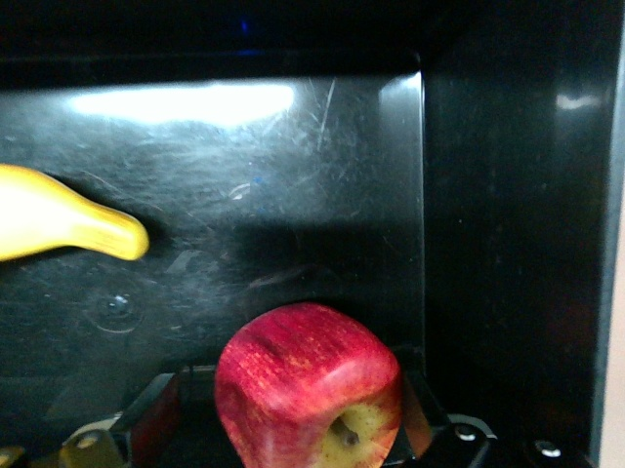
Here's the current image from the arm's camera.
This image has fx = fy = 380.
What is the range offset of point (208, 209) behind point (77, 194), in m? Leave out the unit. 0.02
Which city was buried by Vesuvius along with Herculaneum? Pompeii
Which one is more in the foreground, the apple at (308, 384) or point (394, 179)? apple at (308, 384)
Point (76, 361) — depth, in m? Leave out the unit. 0.18
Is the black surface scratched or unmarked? The black surface is scratched.
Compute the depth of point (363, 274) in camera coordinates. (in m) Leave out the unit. 0.19
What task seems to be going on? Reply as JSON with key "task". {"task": "picking fruit from a bin"}
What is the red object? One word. Apple
